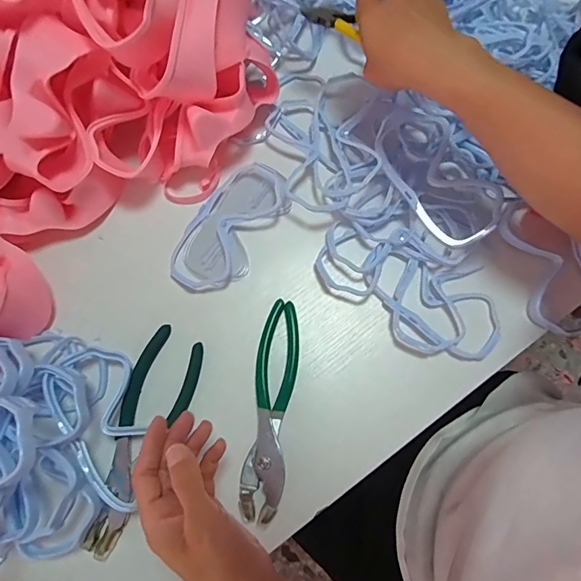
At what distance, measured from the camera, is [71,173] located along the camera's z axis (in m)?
0.413

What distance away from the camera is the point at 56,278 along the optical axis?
439 millimetres

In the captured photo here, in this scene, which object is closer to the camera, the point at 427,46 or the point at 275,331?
the point at 427,46

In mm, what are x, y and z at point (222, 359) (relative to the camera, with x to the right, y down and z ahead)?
(-70, 71, 443)

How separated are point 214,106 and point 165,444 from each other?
31.7 centimetres

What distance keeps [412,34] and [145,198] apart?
0.306 metres

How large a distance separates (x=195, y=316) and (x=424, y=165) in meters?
0.284

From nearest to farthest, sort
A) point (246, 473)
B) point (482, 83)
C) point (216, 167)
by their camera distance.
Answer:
1. point (482, 83)
2. point (246, 473)
3. point (216, 167)

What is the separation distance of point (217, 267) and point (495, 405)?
327mm

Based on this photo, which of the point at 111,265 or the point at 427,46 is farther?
the point at 111,265

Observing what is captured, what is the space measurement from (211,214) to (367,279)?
0.586 feet

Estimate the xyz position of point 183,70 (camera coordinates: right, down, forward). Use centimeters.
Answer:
(-9.5, -19.4, 38.6)

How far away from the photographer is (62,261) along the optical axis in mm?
444

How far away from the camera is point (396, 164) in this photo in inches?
18.12

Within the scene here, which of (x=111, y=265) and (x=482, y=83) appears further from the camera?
(x=111, y=265)

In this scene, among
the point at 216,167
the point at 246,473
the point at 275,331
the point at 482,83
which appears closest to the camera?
the point at 482,83

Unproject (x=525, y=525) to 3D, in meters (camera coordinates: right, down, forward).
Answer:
(0.142, 0.143, 0.265)

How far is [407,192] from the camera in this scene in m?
0.441

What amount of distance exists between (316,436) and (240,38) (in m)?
0.394

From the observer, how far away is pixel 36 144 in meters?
0.391

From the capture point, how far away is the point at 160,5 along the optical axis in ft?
1.212

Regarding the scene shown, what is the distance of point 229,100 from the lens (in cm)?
42.8

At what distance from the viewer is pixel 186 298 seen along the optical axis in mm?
445
